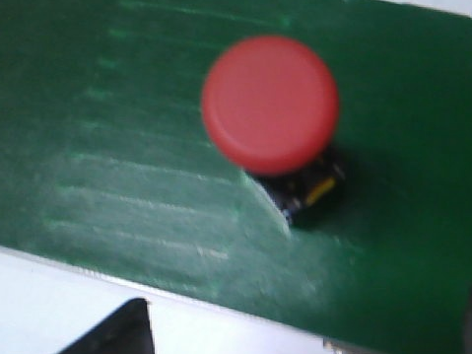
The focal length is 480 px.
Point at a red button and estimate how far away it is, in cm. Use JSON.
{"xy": [269, 105], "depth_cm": 13.4}
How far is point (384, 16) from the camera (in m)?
0.220
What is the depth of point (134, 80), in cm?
21.7
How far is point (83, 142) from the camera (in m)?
0.211
